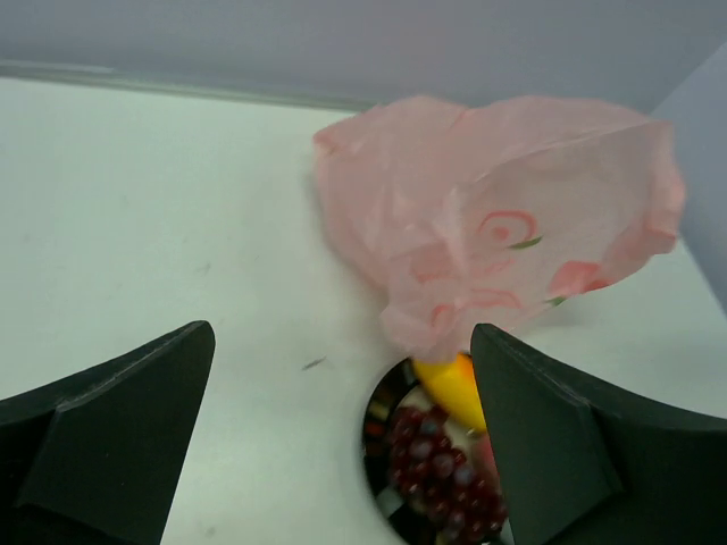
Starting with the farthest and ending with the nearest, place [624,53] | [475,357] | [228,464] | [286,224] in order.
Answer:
[624,53], [286,224], [228,464], [475,357]

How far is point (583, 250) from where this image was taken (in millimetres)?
457

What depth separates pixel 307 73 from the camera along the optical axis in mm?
680

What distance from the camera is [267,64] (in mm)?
655

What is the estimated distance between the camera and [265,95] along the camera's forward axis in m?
0.675

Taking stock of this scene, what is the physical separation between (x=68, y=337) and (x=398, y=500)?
14.45 inches

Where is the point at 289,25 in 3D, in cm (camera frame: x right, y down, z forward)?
(-10.7, -35.1, 60.7)

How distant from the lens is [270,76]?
67.3 cm

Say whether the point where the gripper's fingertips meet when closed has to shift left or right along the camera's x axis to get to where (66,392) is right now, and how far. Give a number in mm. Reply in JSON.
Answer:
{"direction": "left", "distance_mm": 53}

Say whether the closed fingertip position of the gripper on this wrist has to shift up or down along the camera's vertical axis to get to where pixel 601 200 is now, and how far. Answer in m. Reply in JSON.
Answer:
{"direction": "up", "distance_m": 0.092}

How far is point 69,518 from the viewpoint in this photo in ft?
0.247

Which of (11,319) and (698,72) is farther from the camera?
(698,72)

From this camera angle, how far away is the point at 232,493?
0.407m

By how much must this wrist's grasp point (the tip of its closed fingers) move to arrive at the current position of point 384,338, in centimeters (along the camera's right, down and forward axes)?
(2.8, 5.7, 37.6)

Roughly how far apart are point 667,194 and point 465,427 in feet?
1.011

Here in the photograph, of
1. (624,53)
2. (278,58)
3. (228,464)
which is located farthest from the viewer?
(624,53)

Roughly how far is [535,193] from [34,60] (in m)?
0.675

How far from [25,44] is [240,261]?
42.0cm

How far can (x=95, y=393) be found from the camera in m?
0.084

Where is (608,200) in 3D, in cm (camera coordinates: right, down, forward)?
(24.0, -7.6, 43.3)

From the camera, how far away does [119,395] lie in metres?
0.091

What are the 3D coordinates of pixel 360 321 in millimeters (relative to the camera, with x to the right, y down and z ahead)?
(-5, 54, 528)

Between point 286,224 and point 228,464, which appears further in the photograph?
point 286,224

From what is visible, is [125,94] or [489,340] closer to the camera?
[489,340]

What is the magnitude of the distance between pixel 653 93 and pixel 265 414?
91.5 cm

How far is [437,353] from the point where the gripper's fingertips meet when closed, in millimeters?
293

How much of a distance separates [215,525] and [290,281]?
0.869 ft
